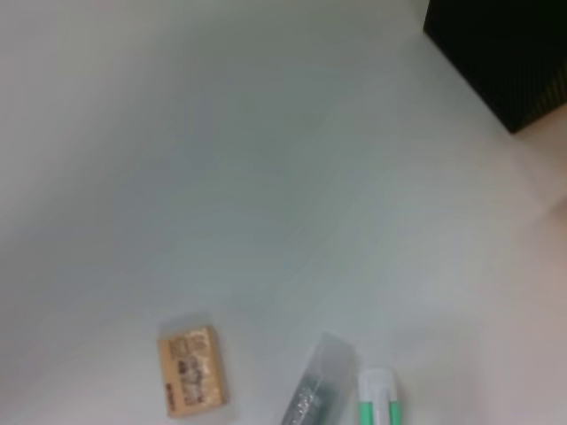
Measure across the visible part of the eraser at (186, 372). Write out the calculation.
Actual size ≈ 2.4 cm
Edge pixels: (163, 376), (224, 366)
Size in pixels = √((224 - 163)² + (376 - 366)²) = 62 px
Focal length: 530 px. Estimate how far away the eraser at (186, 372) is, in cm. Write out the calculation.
Distance from the camera = focal length × actual size / size in pixels = 530 × 2.4 / 62 = 20.5 cm
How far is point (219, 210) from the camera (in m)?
0.24
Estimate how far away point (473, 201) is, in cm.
23.6
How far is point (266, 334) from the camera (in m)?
0.23
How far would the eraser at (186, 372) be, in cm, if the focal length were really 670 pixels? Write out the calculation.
Distance from the camera = focal length × actual size / size in pixels = 670 × 2.4 / 62 = 25.9 cm
